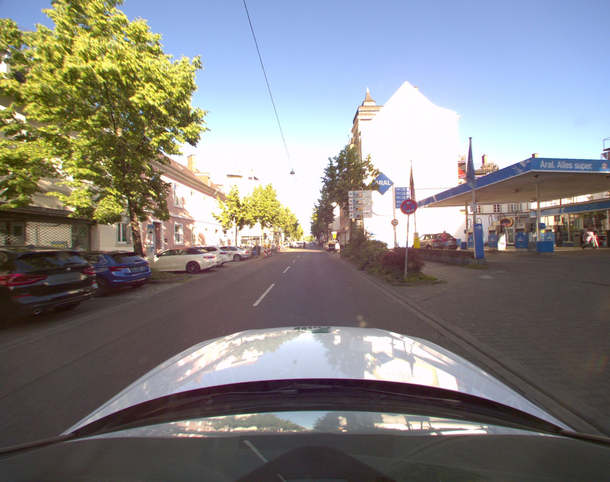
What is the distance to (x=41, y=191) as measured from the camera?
8.44 meters

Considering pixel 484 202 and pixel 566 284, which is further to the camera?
pixel 484 202

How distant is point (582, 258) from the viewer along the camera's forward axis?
1081 cm

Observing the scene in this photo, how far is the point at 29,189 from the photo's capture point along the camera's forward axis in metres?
7.56

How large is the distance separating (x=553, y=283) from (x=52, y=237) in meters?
20.0

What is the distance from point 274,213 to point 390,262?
1128 inches

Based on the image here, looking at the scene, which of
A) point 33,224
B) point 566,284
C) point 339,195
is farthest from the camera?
point 339,195

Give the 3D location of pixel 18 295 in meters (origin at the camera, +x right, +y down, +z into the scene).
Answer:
(-5.53, 1.05, 4.35)

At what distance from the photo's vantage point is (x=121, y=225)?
15.4 meters

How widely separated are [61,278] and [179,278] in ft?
17.1

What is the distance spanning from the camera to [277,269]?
13246 millimetres

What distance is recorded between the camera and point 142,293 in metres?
7.76

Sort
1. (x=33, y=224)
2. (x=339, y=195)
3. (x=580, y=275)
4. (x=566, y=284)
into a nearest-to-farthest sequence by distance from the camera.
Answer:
(x=566, y=284), (x=580, y=275), (x=33, y=224), (x=339, y=195)

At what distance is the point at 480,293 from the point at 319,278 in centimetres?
544

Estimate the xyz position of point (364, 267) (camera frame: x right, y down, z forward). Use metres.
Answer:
(2.85, 1.39, 11.77)

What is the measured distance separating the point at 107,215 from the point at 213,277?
4.79 metres

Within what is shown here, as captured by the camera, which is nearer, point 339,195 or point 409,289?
point 409,289

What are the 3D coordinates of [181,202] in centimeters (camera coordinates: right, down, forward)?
(-1250, -359, 2223)

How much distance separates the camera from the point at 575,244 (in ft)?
54.5

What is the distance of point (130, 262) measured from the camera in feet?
25.0

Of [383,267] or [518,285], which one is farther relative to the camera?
[383,267]

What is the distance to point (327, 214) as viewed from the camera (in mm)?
44670

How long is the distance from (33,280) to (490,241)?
855 inches
